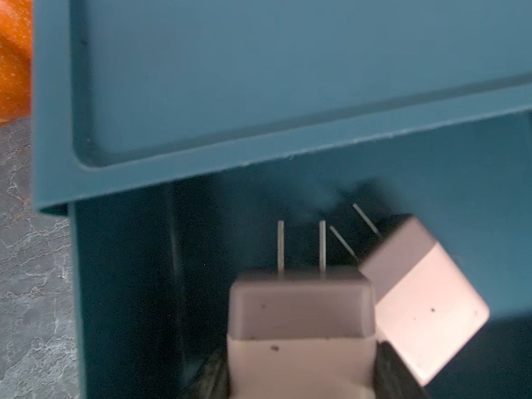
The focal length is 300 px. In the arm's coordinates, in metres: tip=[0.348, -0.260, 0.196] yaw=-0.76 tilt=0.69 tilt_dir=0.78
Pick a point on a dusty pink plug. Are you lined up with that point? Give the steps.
Dusty pink plug: pixel (302, 351)
Spot straight below the gripper: (300, 355)
Gap right in the picture ≈ -0.001 m
Gap up in the picture ≈ 0.006 m
Picture right, in the arm's axes = (cos(yaw), sin(yaw)) = (cos(-0.76), sin(-0.76)) = (0.725, -0.689)
Picture up, in the arm's axes = (-sin(yaw), cos(yaw)) = (0.689, 0.725)
Move = gap right × picture right + gap up × picture up = -0.001 × (0.725, -0.689) + 0.006 × (0.689, 0.725) = (0.003, 0.005) m
Goal = tip + move = (0.348, -0.260) + (0.003, 0.005) = (0.351, -0.255) m
Length of the move = √(0.003² + 0.005²) = 0.006 m
Lined up (within 0.02 m)? 0.006 < 0.02, so yes
